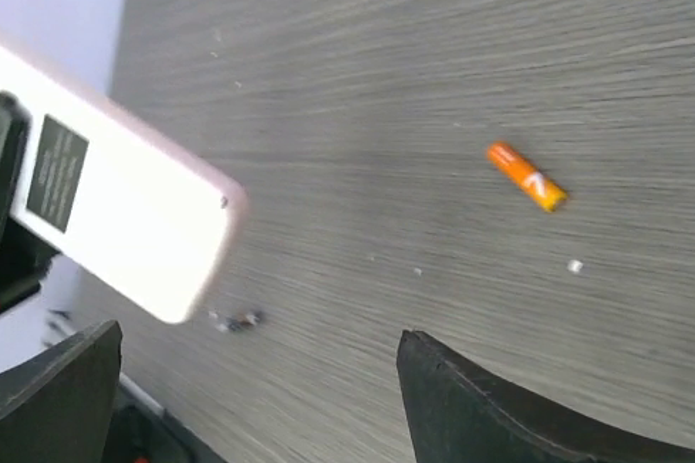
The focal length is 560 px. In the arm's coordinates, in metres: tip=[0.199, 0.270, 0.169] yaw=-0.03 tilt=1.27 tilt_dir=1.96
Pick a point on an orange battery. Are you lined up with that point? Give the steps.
Orange battery: pixel (503, 156)
Where the gripper would land if it went straight down: (543, 356)
Error right in the image ≈ -0.005 m
Error up in the image ≈ 0.091 m
Image right, in the arm's axes = (cos(yaw), sin(yaw)) = (cos(-0.03), sin(-0.03)) = (1.000, -0.030)
Image up, in the arm's axes = (-sin(yaw), cos(yaw)) = (0.030, 1.000)
Move = error right × image right + error up × image up = -0.005 × (1.000, -0.030) + 0.091 × (0.030, 1.000) = (-0.002, 0.091) m
Goal = tip + move = (0.199, 0.270) + (-0.002, 0.091) = (0.197, 0.361) m
Length of the move = √((-0.002)² + 0.091²) = 0.091 m
Lined up (within 0.02 m)? 0.091 ≥ 0.02, so no
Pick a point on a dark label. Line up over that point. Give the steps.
Dark label: pixel (61, 146)
Where the gripper would land if it went straight down: (543, 356)
Error right in the image ≈ -0.045 m
Error up in the image ≈ 0.060 m
Image right, in the arm's axes = (cos(yaw), sin(yaw)) = (cos(-0.03), sin(-0.03)) = (1.000, -0.030)
Image up, in the arm's axes = (-sin(yaw), cos(yaw)) = (0.030, 1.000)
Move = error right × image right + error up × image up = -0.045 × (1.000, -0.030) + 0.060 × (0.030, 1.000) = (-0.043, 0.061) m
Goal = tip + move = (0.199, 0.270) + (-0.043, 0.061) = (0.156, 0.331) m
Length of the move = √((-0.043)² + 0.061²) = 0.075 m
Lined up before moving (within 0.02 m)? 0.075 ≥ 0.02, so no
